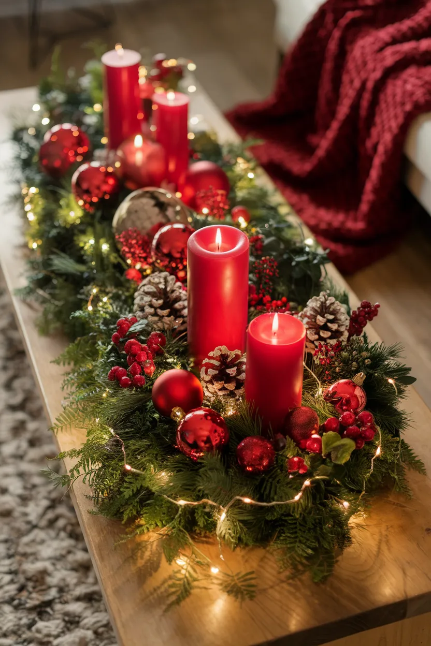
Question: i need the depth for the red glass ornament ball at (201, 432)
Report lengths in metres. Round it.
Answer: about 1.2 meters

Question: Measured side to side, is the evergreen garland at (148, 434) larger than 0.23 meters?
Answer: yes

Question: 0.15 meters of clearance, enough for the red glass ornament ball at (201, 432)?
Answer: yes

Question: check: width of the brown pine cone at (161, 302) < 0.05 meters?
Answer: no

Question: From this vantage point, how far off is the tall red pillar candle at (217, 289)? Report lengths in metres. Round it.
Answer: about 1.3 meters

